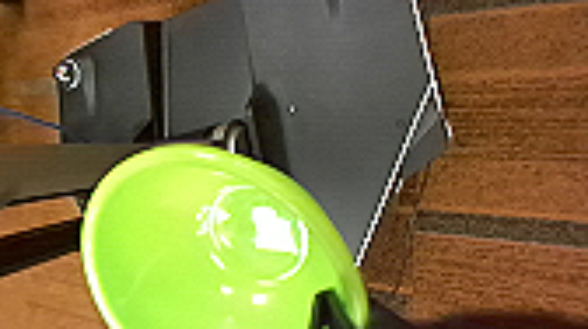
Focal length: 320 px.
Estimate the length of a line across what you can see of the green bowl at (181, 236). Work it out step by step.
Real size: about 10.2 cm
Opposite edges: (82, 236), (337, 236)
Size in pixels = 337 - 82 = 255 px
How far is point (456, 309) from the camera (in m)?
0.673
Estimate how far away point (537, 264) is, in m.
0.610
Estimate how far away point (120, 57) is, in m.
0.560
